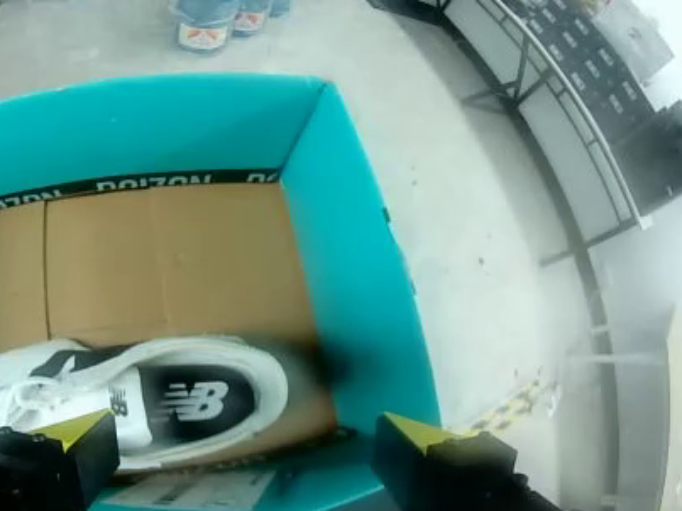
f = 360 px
Input: From the camera, how far is the sneaker located at [129, 405]?
A. 9 cm
B. 17 cm
Output: B
Input: In the actual world, the sneaker located at [129, 405] is how far from the spot at pixel [488, 100]?
A. 162 cm
B. 93 cm
C. 497 cm
D. 284 cm
Output: D
Input: Estimate depth: the spot at pixel [82, 466].
A. 19 cm
B. 13 cm
C. 6 cm
D. 9 cm
Output: C
Input: From the camera's viewpoint, is the spot at pixel [488, 100] closer in than the spot at pixel [476, 220]?
A. Yes
B. No
Output: B
Input: How far is it from the spot at pixel [528, 190] over to the spot at pixel [104, 401]?
A. 250 cm
B. 172 cm
Output: A
Input: What's the depth of the spot at pixel [467, 315] in this frame?
A. 215 cm
B. 153 cm
Output: B
